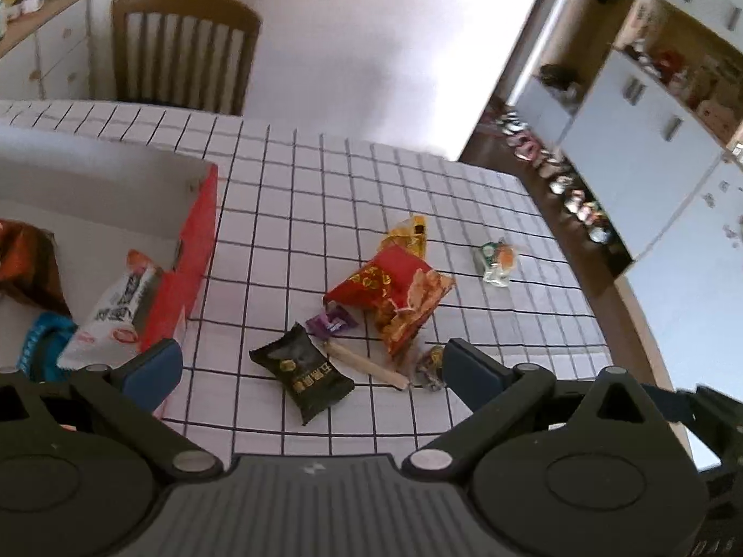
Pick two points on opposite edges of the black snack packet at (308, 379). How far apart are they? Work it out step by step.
True size: about 6.6 cm
Opposite edges: (277, 340), (330, 405)
Size in the image = sqrt((330 - 277)^2 + (405 - 340)^2) = 84 px
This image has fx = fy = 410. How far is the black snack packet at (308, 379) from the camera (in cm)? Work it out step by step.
Distance = focal length * true size / size in the image = 410 * 6.6 / 84 = 32.2 cm
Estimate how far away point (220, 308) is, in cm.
34.6
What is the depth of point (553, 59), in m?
2.328
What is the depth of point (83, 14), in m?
0.834
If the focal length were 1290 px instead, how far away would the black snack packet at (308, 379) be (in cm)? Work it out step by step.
Distance = focal length * true size / size in the image = 1290 * 6.6 / 84 = 101.4 cm
